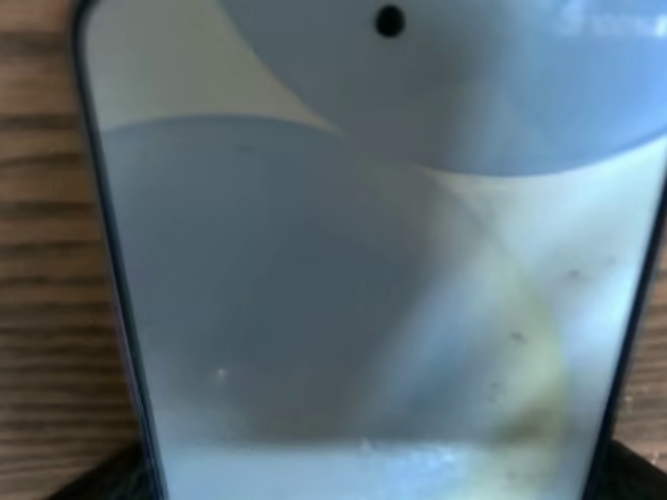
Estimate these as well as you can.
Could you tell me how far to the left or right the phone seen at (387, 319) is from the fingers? I'd say 5 millimeters right.
